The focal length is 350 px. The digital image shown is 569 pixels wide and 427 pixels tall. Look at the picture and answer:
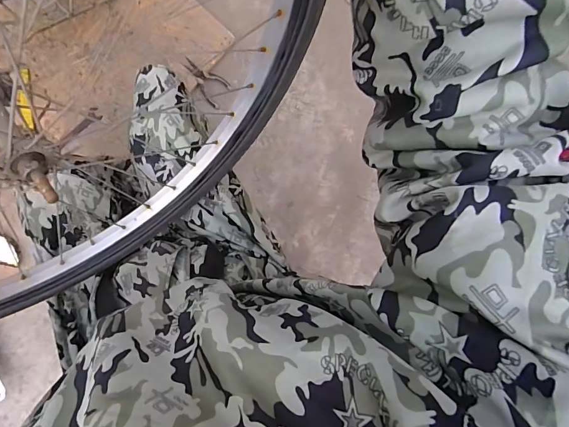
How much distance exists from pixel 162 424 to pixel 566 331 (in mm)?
219

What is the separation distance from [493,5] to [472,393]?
0.192 m

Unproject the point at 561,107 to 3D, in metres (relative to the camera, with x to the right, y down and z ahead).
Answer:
(0.179, -0.069, 0.252)

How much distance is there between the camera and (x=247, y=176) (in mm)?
1038

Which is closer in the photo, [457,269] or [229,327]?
[457,269]

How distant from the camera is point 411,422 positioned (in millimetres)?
171

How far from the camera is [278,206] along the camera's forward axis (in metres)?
1.066

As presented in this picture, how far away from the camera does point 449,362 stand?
0.198m

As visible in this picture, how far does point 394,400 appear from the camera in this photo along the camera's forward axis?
181mm

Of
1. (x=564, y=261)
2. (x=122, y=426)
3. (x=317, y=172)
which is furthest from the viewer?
(x=317, y=172)

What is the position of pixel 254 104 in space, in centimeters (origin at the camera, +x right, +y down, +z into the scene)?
(-4.0, -13.2, 43.3)

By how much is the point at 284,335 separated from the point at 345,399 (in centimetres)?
5.3

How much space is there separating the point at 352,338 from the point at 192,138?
40.4cm

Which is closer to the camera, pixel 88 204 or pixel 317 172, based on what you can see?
pixel 88 204

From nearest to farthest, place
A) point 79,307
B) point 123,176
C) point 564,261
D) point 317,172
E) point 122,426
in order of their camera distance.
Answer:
point 122,426, point 564,261, point 79,307, point 123,176, point 317,172

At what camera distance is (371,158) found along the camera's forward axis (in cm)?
30.2

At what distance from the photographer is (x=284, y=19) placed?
0.351m

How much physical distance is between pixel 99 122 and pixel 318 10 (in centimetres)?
79.8

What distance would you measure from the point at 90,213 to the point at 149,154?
0.139 meters

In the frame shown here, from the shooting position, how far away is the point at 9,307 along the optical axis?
0.396 metres

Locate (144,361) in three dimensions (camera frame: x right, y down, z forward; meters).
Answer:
(-0.103, 0.109, 0.243)

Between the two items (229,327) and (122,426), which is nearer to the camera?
(122,426)

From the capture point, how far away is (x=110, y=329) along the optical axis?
281mm
